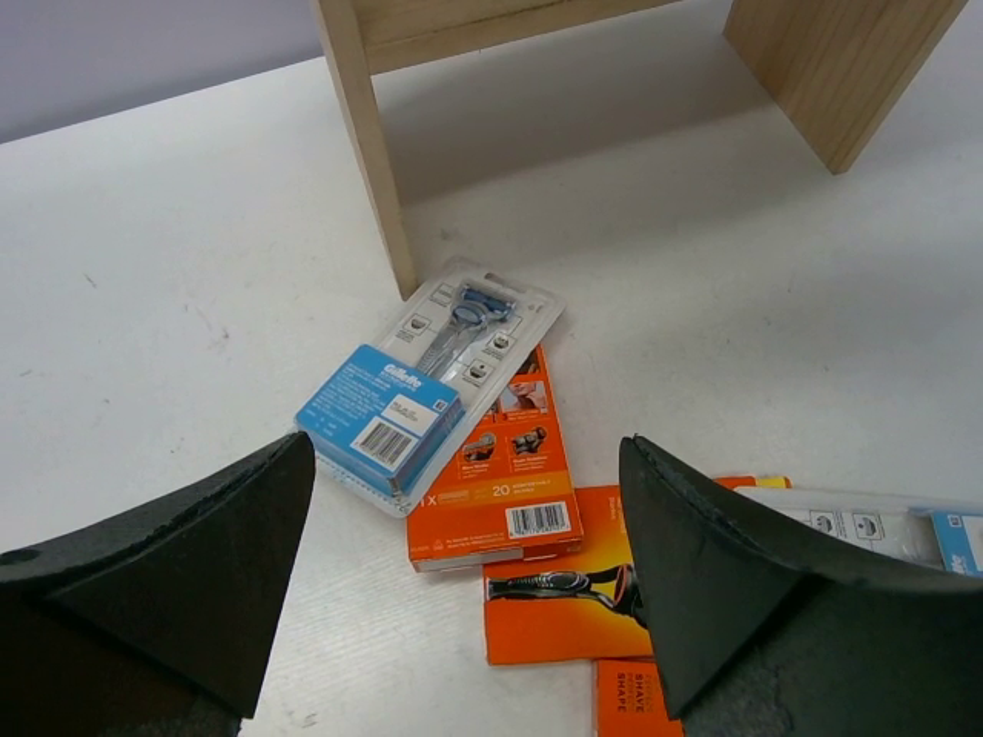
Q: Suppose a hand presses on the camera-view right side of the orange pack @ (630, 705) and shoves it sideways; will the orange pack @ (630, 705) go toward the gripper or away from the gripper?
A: toward the gripper
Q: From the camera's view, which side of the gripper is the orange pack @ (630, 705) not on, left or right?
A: left
